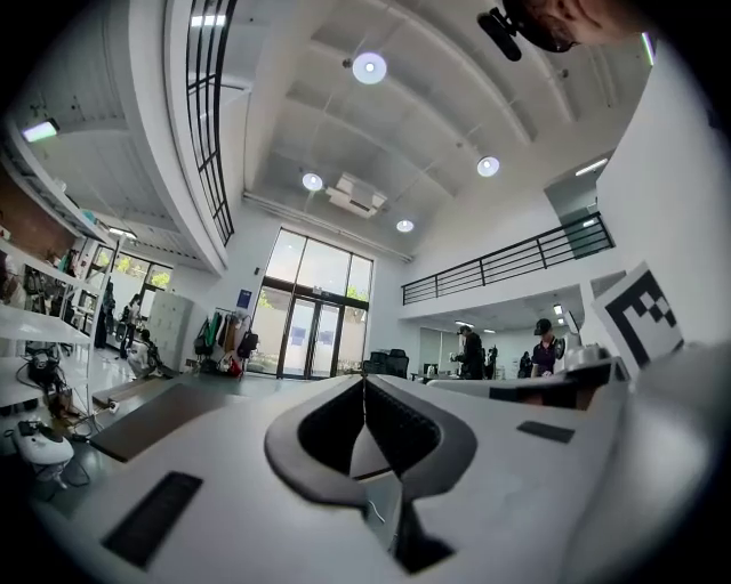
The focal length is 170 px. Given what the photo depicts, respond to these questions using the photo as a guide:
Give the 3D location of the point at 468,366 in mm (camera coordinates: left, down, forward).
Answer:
(-1960, 1435, 2802)

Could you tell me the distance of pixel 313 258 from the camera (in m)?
5.658

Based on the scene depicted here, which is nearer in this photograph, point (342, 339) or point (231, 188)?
point (231, 188)

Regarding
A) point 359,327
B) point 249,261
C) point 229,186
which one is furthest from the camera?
point 359,327

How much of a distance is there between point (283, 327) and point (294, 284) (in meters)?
1.348

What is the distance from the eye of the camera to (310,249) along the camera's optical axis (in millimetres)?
5667

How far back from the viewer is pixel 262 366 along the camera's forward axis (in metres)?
4.130

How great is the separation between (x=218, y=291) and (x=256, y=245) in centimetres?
166.6

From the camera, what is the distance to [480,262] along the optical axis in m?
4.219

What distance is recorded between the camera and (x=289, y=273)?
5.094 meters

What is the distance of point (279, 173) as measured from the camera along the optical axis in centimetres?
468.9

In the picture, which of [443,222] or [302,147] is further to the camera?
[443,222]

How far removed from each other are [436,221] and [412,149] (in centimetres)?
274.0

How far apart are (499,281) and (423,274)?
110.26 inches

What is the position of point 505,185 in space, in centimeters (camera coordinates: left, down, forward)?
(-409.8, -307.3, 372.2)

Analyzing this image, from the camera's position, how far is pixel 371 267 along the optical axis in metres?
6.782

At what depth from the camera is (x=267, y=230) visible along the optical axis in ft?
15.605
